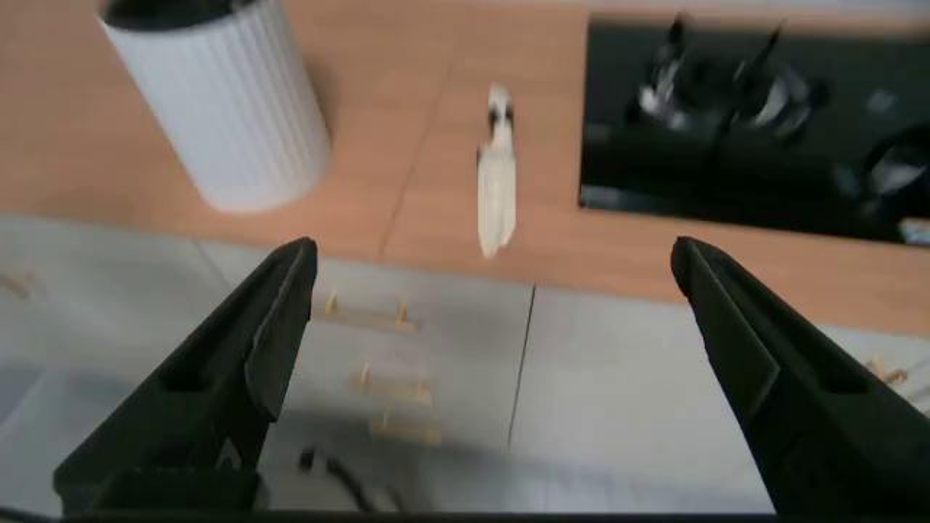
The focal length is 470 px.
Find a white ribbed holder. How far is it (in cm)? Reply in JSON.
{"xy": [218, 71], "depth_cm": 39.6}
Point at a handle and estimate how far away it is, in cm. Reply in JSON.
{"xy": [398, 324], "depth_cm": 63.3}
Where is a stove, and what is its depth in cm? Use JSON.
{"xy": [757, 130], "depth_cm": 54.6}
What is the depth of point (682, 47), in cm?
64.3
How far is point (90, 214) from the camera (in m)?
0.523
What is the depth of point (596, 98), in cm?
59.4
